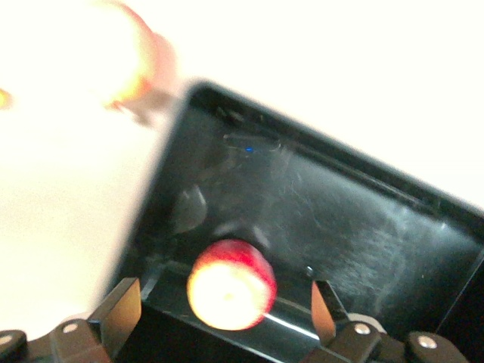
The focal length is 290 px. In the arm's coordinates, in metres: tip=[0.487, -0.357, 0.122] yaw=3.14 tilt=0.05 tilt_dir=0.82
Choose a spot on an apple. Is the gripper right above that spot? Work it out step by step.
Apple: at (231, 284)
Spot straight below the gripper: (238, 230)
Offset right in the image ≈ -0.003 m
Offset up in the image ≈ -0.023 m
Image right, in the arm's axes = (cos(yaw), sin(yaw)) = (cos(3.14), sin(3.14)) = (-1.000, 0.002)
Image up, in the arm's axes = (-sin(yaw), cos(yaw)) = (-0.002, -1.000)
Move = offset right × image right + offset up × image up = -0.003 × (-1.000, 0.002) + (-0.023) × (-0.002, -1.000) = (0.003, 0.023) m
Target = tip + move = (0.487, -0.357) + (0.003, 0.023) = (0.490, -0.334) m
Length of the move = √(0.003² + 0.023²) = 0.023 m
Lined up (within 0.02 m)? 0.023 ≥ 0.02, so no
